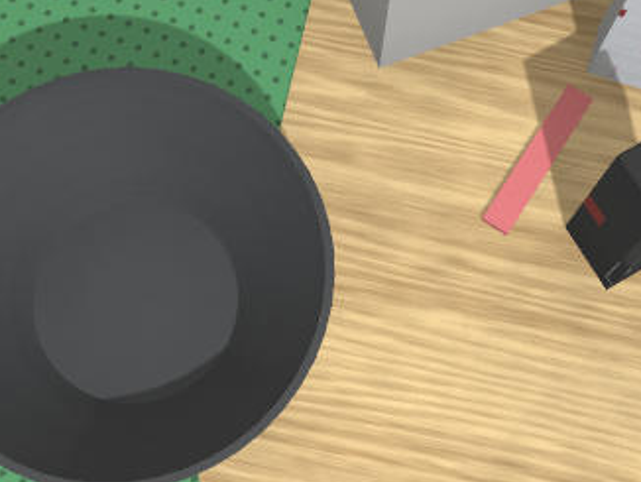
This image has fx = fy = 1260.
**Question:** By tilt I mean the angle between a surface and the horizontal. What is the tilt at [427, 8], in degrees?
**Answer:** 90

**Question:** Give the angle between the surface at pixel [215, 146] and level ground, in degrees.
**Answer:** 57

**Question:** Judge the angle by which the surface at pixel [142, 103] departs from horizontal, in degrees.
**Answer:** 58

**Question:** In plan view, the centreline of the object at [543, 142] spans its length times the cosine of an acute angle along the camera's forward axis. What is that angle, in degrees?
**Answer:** 31

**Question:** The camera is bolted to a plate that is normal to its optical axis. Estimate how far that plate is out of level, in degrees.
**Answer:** 15

